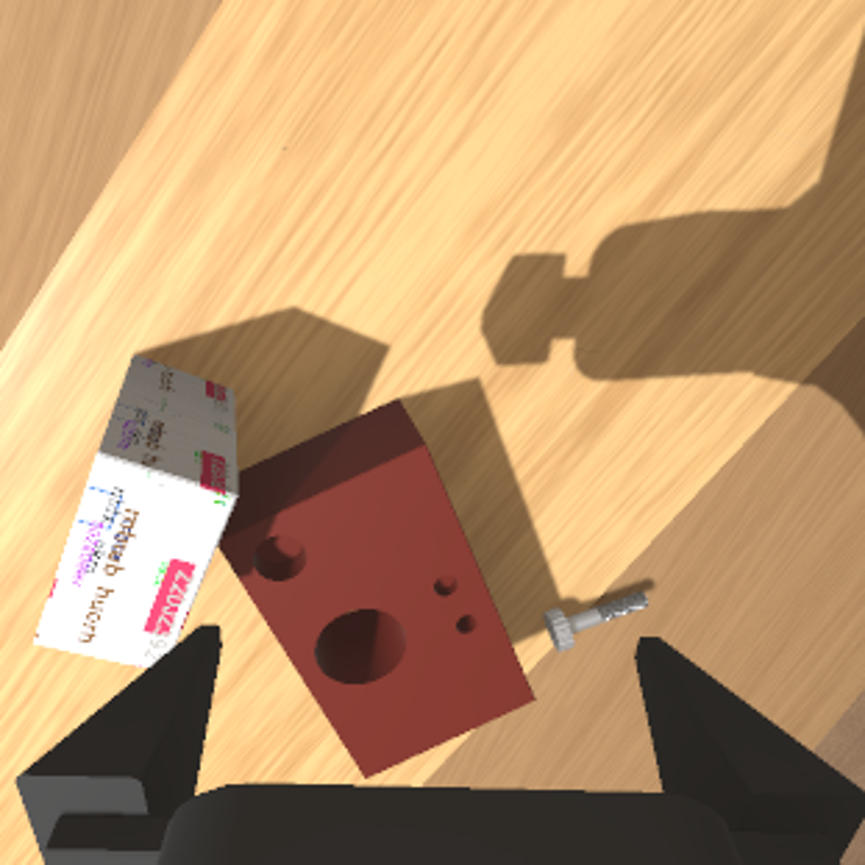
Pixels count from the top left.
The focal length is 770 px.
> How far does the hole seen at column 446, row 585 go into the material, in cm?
0.5 centimeters
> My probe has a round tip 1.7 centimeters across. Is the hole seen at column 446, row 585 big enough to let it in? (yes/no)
no
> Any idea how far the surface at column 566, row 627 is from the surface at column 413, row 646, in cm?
8.7 centimeters
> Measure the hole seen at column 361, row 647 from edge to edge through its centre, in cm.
3.5 centimeters
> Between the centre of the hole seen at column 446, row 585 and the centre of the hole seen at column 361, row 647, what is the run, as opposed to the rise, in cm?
4.0 centimeters
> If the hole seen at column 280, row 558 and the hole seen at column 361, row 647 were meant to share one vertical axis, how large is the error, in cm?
5.1 centimeters
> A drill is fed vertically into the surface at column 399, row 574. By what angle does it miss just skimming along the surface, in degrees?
90 deg
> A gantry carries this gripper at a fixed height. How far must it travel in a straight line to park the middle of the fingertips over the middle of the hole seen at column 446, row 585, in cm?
7.1 centimeters
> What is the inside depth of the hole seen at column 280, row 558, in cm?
1.2 centimeters
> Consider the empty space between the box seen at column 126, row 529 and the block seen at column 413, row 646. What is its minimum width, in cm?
0.7 centimeters
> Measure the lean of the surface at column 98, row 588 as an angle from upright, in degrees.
90 deg
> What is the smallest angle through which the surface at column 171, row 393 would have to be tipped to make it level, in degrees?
90 deg
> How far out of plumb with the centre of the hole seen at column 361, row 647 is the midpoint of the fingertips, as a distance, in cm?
8.6 centimeters
